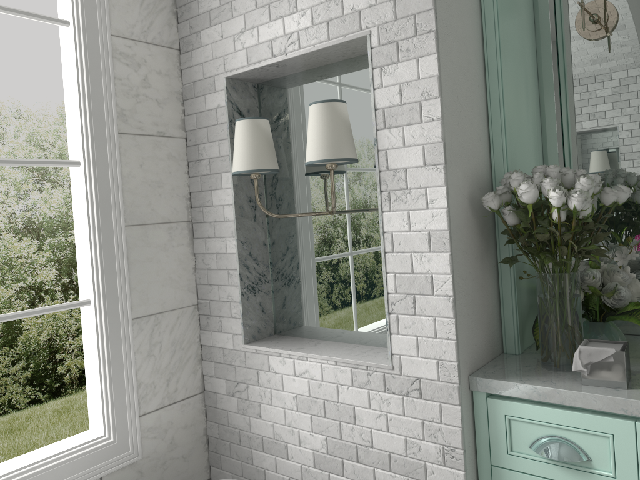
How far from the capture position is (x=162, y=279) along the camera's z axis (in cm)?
229

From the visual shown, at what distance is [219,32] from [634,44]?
1.58 metres

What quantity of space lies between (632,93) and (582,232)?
716mm

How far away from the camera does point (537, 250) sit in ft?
5.67

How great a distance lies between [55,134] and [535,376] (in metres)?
6.96

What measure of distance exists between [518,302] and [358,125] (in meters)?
0.85

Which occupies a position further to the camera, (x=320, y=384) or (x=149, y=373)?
(x=149, y=373)

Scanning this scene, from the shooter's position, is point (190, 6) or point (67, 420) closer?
point (190, 6)

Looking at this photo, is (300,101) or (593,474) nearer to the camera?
(593,474)

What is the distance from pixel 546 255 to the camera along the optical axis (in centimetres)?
165

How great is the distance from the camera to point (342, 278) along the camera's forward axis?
7.08ft

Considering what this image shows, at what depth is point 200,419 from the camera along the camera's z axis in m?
2.41

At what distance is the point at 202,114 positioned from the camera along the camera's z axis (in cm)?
234

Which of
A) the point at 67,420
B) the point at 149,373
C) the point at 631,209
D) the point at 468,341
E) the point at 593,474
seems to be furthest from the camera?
the point at 67,420

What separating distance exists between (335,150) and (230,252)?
0.73m

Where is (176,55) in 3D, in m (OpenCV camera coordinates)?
(-0.62, -0.70, 2.40)

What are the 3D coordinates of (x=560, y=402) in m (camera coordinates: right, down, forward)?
(0.68, 0.52, 1.56)

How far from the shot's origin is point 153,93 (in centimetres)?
230

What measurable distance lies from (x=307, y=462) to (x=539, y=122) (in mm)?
1603

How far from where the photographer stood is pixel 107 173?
2.12m

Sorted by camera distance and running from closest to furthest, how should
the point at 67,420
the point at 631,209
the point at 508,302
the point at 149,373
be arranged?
1. the point at 508,302
2. the point at 631,209
3. the point at 149,373
4. the point at 67,420

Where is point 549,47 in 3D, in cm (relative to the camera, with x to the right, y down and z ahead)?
(91, -67, 220)

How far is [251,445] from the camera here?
2.26m
